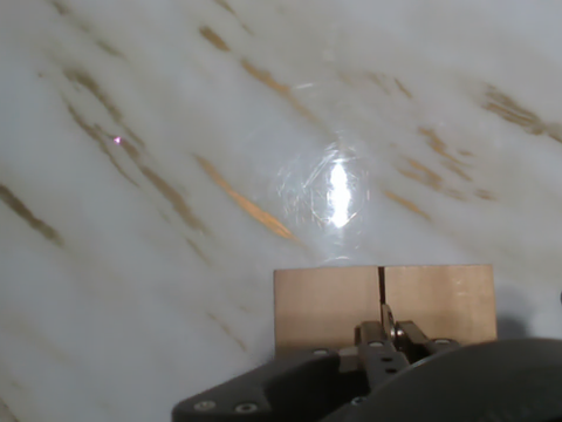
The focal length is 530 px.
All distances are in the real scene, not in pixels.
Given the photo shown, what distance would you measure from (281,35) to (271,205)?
0.311ft

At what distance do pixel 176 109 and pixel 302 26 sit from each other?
84mm

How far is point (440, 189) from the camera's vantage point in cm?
28.0

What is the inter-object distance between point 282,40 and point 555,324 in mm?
209

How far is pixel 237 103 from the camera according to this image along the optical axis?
11.43 inches

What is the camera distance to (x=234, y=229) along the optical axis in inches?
11.11

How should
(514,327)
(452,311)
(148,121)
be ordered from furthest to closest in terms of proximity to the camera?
(148,121) > (514,327) > (452,311)

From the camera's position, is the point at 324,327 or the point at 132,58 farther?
the point at 132,58

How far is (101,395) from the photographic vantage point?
0.275m

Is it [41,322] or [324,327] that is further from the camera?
[41,322]

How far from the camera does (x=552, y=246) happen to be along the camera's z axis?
0.274m

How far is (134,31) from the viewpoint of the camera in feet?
0.977

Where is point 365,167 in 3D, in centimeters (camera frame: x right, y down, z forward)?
(4.6, -2.4, 28.3)

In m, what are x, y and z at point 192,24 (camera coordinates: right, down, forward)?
(-0.049, -0.104, 0.297)

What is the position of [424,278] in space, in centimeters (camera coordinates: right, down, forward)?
(6.3, 2.9, 22.9)

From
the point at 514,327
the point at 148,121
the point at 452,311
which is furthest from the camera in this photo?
the point at 148,121

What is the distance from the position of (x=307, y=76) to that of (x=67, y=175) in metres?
0.140

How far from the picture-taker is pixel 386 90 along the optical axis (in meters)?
0.288

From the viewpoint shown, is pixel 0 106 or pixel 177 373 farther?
pixel 0 106

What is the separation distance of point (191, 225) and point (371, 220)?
9.6 cm

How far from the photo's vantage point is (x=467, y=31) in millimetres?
290

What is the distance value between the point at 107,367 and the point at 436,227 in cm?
18.6

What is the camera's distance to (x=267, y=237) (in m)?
0.281
